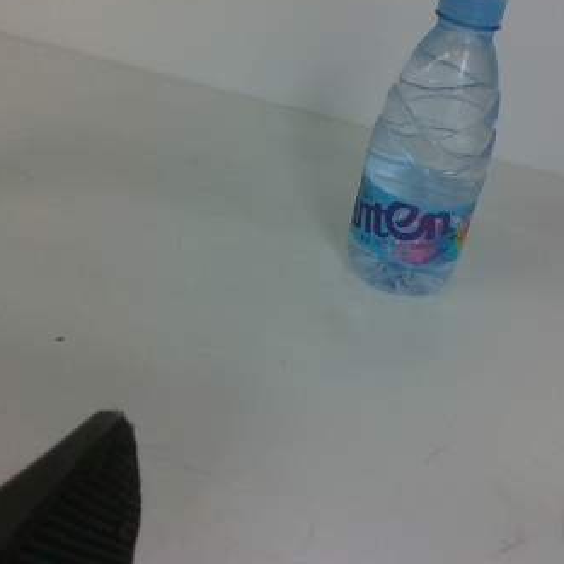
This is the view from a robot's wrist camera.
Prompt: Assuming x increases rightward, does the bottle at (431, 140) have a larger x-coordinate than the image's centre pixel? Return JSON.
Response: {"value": "yes"}

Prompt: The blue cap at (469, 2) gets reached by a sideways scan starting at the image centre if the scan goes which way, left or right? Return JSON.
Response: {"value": "right"}

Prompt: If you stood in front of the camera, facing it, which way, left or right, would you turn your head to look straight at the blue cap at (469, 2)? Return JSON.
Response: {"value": "left"}

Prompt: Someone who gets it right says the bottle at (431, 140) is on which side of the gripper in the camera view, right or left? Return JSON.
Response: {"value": "right"}

